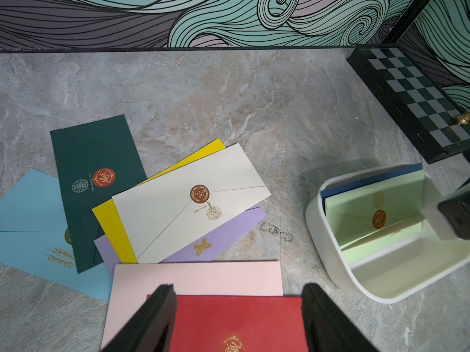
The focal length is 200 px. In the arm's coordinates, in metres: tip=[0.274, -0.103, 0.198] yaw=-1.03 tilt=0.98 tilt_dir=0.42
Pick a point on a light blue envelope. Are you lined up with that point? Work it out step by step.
Light blue envelope: pixel (17, 236)
Going straight down, the gripper lands at: (212, 293)
Gap right in the image ~ -0.250 m
Gap up in the image ~ 0.061 m
Image right, in the arm's axes = (cos(yaw), sin(yaw)) = (cos(-1.03), sin(-1.03)) = (0.515, -0.857)
Image up, in the arm's axes = (-sin(yaw), cos(yaw)) = (0.857, 0.515)
Move = gap right * image right + gap up * image up = -0.250 * (0.515, -0.857) + 0.061 * (0.857, 0.515) = (-0.076, 0.246) m
Goal = tip + move = (0.274, -0.103) + (-0.076, 0.246) = (0.198, 0.143) m
Distance to move = sqrt((-0.076)**2 + 0.246**2) = 0.257 m
Lined up (within 0.02 m)? 0.257 >= 0.02, so no
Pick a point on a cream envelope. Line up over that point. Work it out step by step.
Cream envelope: pixel (170, 210)
Going straight down, the gripper lands at: (212, 293)
Gap right in the image ~ -0.069 m
Gap up in the image ~ 0.104 m
Image right, in the arm's axes = (cos(yaw), sin(yaw)) = (cos(-1.03), sin(-1.03)) = (0.515, -0.857)
Image up, in the arm's axes = (-sin(yaw), cos(yaw)) = (0.857, 0.515)
Move = gap right * image right + gap up * image up = -0.069 * (0.515, -0.857) + 0.104 * (0.857, 0.515) = (0.054, 0.113) m
Goal = tip + move = (0.274, -0.103) + (0.054, 0.113) = (0.328, 0.010) m
Distance to move = sqrt(0.054**2 + 0.113**2) = 0.125 m
Lined up before the move (within 0.02 m)? 0.125 >= 0.02, so no
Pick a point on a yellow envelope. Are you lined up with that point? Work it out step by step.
Yellow envelope: pixel (105, 211)
Going straight down, the gripper lands at: (212, 293)
Gap right in the image ~ -0.155 m
Gap up in the image ~ 0.097 m
Image right, in the arm's axes = (cos(yaw), sin(yaw)) = (cos(-1.03), sin(-1.03)) = (0.515, -0.857)
Image up, in the arm's axes = (-sin(yaw), cos(yaw)) = (0.857, 0.515)
Move = gap right * image right + gap up * image up = -0.155 * (0.515, -0.857) + 0.097 * (0.857, 0.515) = (0.003, 0.183) m
Goal = tip + move = (0.274, -0.103) + (0.003, 0.183) = (0.277, 0.080) m
Distance to move = sqrt(0.003**2 + 0.183**2) = 0.183 m
Lined up (within 0.02 m)? 0.183 >= 0.02, so no
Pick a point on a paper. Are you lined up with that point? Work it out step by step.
Paper: pixel (103, 246)
Going straight down, the gripper lands at: (212, 293)
Gap right in the image ~ -0.147 m
Gap up in the image ~ 0.053 m
Image right, in the arm's axes = (cos(yaw), sin(yaw)) = (cos(-1.03), sin(-1.03)) = (0.515, -0.857)
Image up, in the arm's axes = (-sin(yaw), cos(yaw)) = (0.857, 0.515)
Move = gap right * image right + gap up * image up = -0.147 * (0.515, -0.857) + 0.053 * (0.857, 0.515) = (-0.030, 0.153) m
Goal = tip + move = (0.274, -0.103) + (-0.030, 0.153) = (0.244, 0.050) m
Distance to move = sqrt((-0.030)**2 + 0.153**2) = 0.156 m
Lined up (within 0.02 m)? 0.156 >= 0.02, so no
